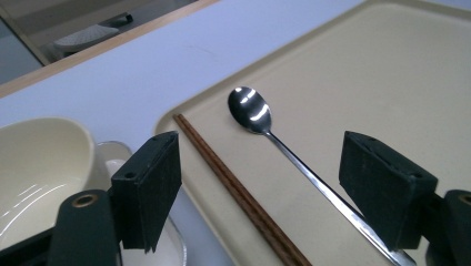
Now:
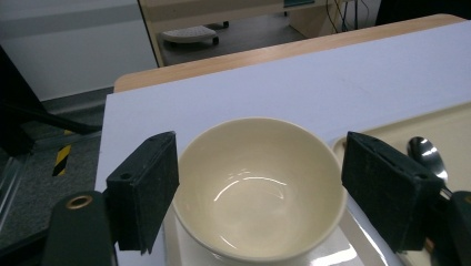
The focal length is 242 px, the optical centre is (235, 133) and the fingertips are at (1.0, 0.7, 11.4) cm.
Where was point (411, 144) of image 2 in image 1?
[231, 94]
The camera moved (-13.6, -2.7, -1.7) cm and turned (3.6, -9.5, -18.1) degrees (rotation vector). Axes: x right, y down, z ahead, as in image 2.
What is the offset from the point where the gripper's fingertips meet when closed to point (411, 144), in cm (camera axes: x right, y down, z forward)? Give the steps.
Same point in image 1: (231, 94)
Lens distortion: small
Without the rotation = (231, 94) rotated by (-3.6, 9.5, 18.1) degrees = (281, 116)
Disparity in x = 281 − 411 = -130 px
Pixels from centre = 281 − 235 = 46 px
Depth = (focal length × move right − pixels from centre × move ahead) ÷ disparity = (242 × (-13.6) − 46 × (-1.7)) ÷ (-130) = (-3291.2 − (-78.2)) ÷ (-130) = -3213 ÷ (-130) = 24.7 cm
Right of the camera ≈ 18.1 cm
Down from the camera ≈ 1.2 cm
Offset = (right, down, depth) − fingertips = (18.1, 1.2, 24.7) − (1.0, 0.7, 11.4) = (17.1, 0.5, 13.3) cm
Would the fingertips close on that exact spot? no
